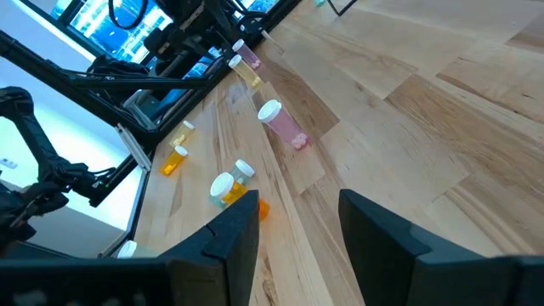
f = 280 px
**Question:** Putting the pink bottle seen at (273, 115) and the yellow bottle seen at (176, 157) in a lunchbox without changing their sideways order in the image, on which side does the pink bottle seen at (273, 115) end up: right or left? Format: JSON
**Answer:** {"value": "right"}

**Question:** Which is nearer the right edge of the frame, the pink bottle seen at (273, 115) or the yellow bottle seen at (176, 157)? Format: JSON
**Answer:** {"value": "the pink bottle"}

